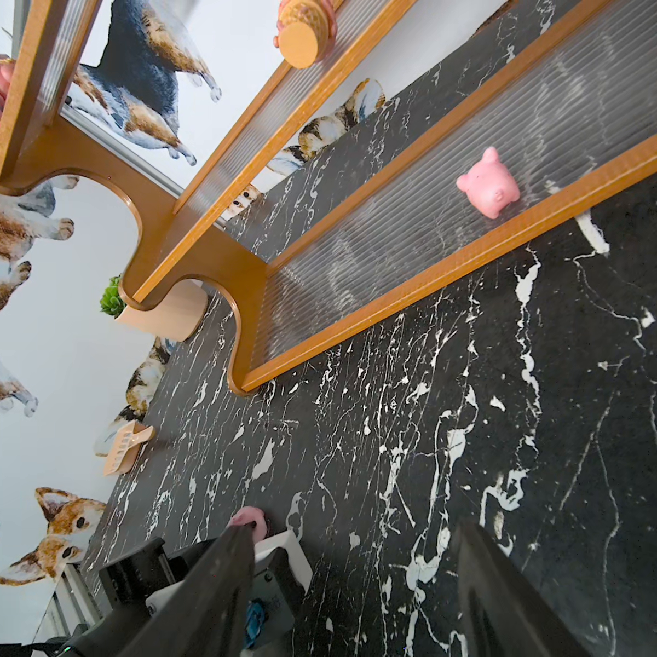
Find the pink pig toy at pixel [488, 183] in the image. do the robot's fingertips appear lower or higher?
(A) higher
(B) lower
B

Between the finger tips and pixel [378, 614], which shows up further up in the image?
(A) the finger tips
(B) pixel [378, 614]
A

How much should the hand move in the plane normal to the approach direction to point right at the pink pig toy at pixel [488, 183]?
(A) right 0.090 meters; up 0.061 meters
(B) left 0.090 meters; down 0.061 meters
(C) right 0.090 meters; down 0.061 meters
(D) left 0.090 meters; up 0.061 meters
A

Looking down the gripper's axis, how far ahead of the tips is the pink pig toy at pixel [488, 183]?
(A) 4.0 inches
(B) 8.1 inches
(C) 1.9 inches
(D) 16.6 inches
B

